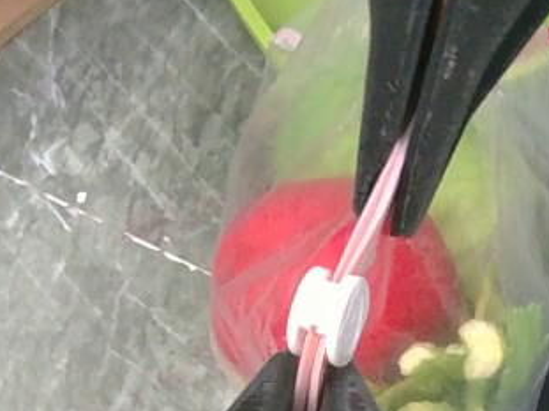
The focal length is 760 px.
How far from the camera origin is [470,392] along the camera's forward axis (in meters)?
0.18

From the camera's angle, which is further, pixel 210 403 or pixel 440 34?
pixel 210 403

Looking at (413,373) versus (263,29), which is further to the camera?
(263,29)

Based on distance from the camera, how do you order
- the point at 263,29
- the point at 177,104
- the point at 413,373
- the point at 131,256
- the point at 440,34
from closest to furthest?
the point at 440,34 → the point at 413,373 → the point at 263,29 → the point at 131,256 → the point at 177,104

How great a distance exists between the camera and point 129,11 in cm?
54.6

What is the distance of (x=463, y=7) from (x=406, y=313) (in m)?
0.08

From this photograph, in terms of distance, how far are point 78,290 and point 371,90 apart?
35.6 centimetres

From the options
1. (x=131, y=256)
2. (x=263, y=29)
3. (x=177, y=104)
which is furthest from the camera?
(x=177, y=104)

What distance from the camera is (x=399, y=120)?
139mm

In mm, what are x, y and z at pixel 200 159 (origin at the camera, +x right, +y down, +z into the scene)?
(-46, -28, 495)

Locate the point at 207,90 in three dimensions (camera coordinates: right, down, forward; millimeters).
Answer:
(-42, -74, 516)

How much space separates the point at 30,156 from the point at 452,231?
37.2 cm

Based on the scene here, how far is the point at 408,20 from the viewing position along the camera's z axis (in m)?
0.13

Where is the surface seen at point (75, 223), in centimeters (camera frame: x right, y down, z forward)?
(-12.0, 1.2, 47.9)

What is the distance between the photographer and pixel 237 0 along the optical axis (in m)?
0.43

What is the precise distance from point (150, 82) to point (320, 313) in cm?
41.5

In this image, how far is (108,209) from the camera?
0.48 metres

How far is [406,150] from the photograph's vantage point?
142 millimetres

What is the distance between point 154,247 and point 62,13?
0.616 ft

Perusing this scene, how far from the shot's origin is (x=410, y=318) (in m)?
0.18

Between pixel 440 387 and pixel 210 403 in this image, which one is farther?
pixel 210 403

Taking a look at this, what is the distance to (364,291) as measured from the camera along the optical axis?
0.13 m

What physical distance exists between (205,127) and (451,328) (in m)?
0.34
